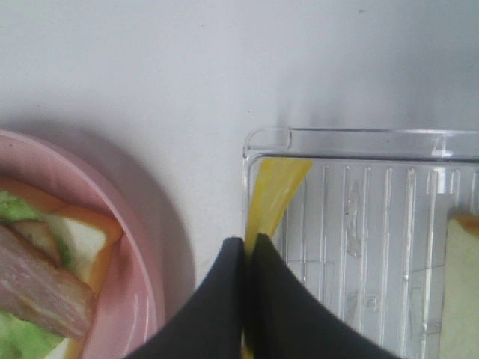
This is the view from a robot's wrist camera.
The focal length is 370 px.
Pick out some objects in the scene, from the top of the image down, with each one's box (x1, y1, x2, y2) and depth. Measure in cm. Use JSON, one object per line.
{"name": "clear plastic tray", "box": [244, 128, 479, 359], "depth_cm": 20.8}
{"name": "pink bowl", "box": [0, 129, 165, 359], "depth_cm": 23.1}
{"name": "sandwich", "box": [0, 175, 123, 359], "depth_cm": 20.4}

